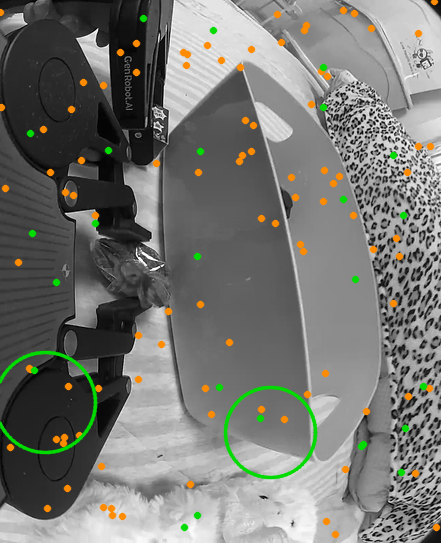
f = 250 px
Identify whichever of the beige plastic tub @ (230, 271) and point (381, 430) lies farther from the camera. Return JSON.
{"result": "point (381, 430)"}
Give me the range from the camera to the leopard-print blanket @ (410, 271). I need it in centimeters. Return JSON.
{"result_cm": 40.9}
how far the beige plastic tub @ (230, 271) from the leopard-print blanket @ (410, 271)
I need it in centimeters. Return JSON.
{"result_cm": 51.1}
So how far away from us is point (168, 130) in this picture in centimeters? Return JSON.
{"result_cm": 22.5}
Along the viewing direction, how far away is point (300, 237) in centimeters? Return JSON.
{"result_cm": 30.1}
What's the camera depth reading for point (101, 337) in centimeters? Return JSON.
{"result_cm": 7.2}
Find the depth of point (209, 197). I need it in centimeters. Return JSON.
{"result_cm": 14.7}
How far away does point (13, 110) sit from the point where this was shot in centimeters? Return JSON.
{"result_cm": 3.2}
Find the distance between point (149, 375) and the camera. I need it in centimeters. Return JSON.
{"result_cm": 16.5}
